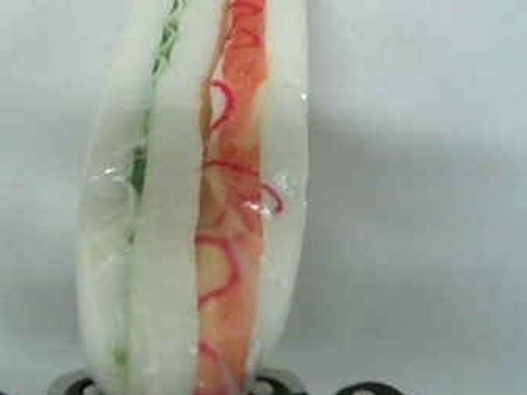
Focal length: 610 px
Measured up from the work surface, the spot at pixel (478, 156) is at 0.0 cm.
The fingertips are 8.3 cm off the work surface.
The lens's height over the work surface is 23.1 cm.
